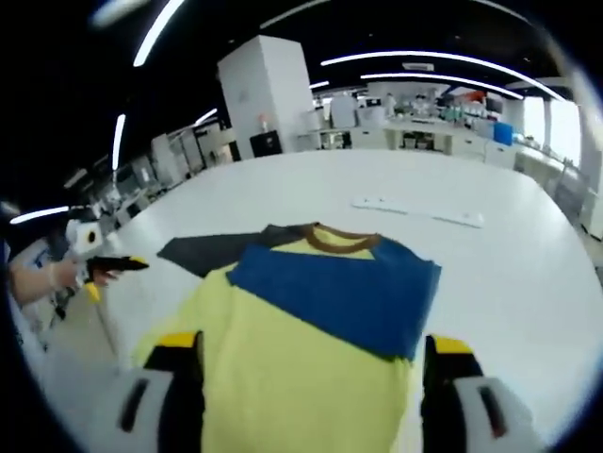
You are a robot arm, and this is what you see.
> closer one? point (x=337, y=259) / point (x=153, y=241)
point (x=337, y=259)
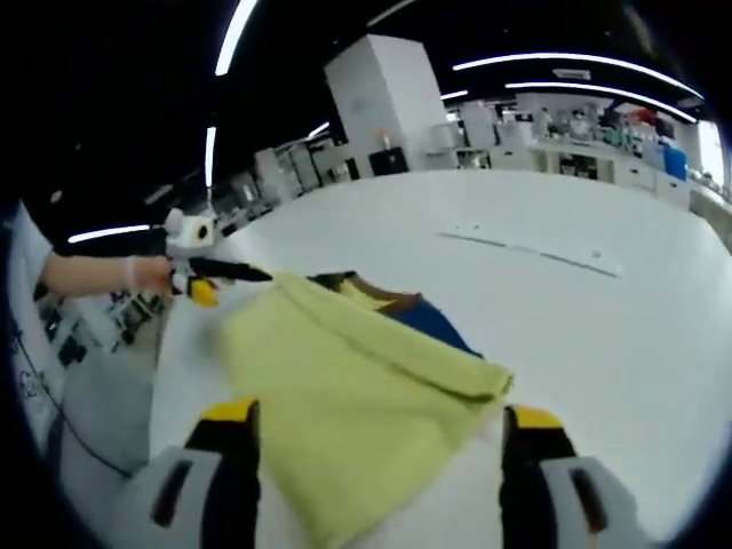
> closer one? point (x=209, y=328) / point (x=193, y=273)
point (x=193, y=273)
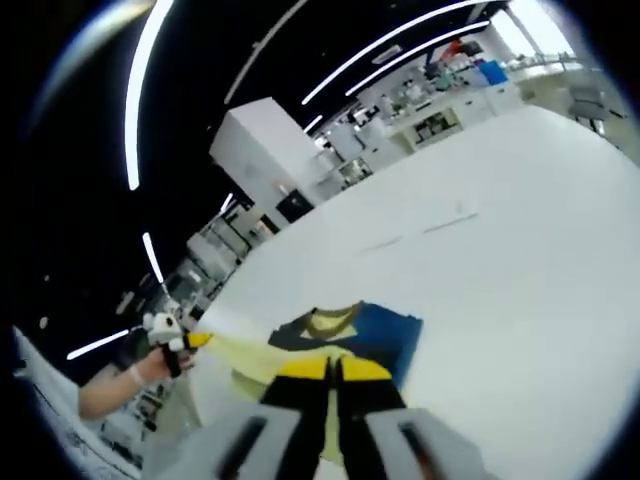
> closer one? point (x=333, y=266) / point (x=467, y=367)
point (x=467, y=367)
